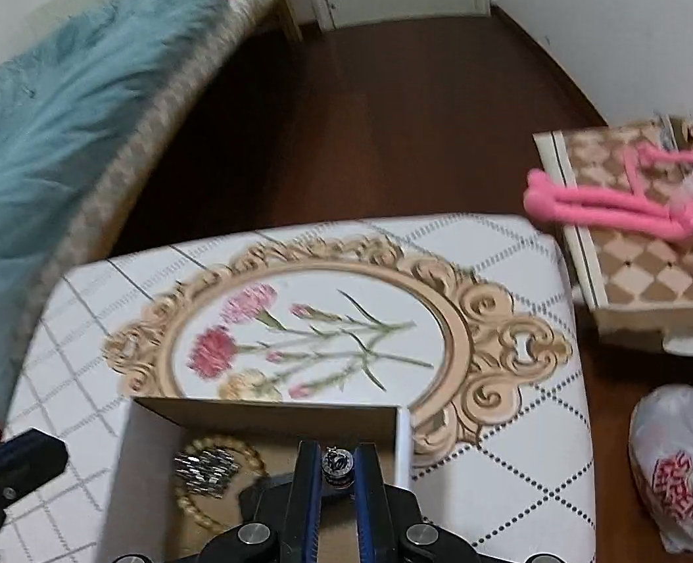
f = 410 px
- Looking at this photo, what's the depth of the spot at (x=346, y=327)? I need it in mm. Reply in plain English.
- In this image, the depth of the spot at (x=346, y=327) is roughly 306 mm.
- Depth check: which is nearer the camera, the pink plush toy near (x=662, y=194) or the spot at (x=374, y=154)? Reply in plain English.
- In the comparison between the pink plush toy near (x=662, y=194) and the spot at (x=374, y=154), the closer to the camera is the pink plush toy near (x=662, y=194).
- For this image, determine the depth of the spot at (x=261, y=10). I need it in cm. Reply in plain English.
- The spot at (x=261, y=10) has a depth from the camera of 128.4 cm.
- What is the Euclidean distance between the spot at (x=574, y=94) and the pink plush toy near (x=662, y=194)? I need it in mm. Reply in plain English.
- The distance from the spot at (x=574, y=94) to the pink plush toy near (x=662, y=194) is 751 mm.
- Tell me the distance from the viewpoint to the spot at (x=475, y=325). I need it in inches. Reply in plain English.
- The spot at (x=475, y=325) sits 11.2 in from the camera.
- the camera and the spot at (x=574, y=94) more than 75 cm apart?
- yep
